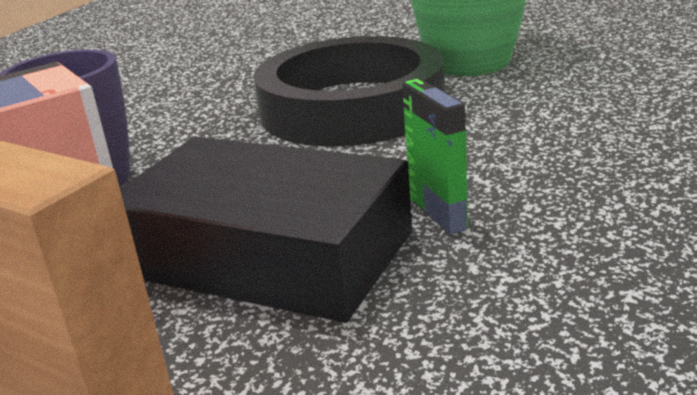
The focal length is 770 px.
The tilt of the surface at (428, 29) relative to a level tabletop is 78°.
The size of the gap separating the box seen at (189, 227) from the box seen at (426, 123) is 1.1cm.
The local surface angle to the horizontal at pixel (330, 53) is 90°.
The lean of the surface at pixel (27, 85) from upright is 90°.
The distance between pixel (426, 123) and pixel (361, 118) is 8.5cm.
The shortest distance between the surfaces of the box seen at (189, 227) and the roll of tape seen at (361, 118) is 6.4cm.
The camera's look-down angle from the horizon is 28°.
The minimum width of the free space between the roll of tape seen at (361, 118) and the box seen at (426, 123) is 6.1cm.
